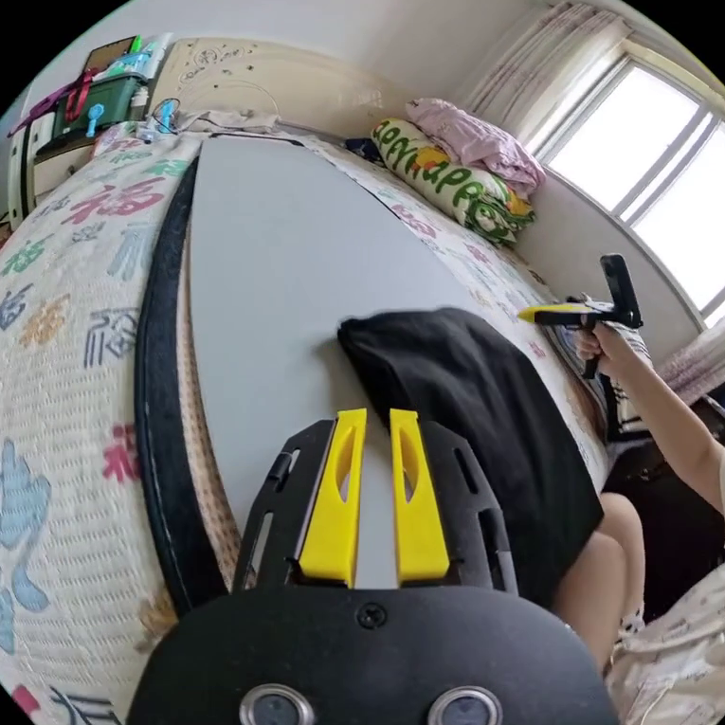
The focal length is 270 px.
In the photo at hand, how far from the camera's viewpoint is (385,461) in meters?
0.239

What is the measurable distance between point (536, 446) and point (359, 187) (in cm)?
98.1

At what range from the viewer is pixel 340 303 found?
0.371 m

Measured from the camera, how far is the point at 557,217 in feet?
4.498

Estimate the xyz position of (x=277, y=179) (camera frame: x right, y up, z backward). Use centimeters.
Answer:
(-24.0, 51.9, -64.9)

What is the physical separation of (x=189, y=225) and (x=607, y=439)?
107.8cm

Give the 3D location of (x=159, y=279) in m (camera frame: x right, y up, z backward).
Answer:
(-0.261, 0.118, -0.287)

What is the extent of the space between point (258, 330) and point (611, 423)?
2.772ft

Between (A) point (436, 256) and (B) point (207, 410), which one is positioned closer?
(B) point (207, 410)

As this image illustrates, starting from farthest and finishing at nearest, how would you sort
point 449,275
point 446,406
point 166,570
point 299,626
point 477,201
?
point 477,201
point 449,275
point 446,406
point 166,570
point 299,626

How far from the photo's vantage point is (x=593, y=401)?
2.000ft

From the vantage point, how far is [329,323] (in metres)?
0.336

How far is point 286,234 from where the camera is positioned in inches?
17.60

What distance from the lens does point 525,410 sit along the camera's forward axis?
304mm

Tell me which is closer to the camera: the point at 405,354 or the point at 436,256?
the point at 405,354

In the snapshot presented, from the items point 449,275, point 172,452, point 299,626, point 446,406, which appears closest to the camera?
point 299,626

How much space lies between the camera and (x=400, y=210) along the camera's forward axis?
0.899m

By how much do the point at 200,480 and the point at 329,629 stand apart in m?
0.192

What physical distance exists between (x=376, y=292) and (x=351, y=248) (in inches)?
5.28

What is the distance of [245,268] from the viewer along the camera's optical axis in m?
0.347

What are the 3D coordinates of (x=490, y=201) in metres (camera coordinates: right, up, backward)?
(0.695, 0.947, -1.289)

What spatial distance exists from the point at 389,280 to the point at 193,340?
1.093 feet

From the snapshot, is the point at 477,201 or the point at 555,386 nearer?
the point at 555,386
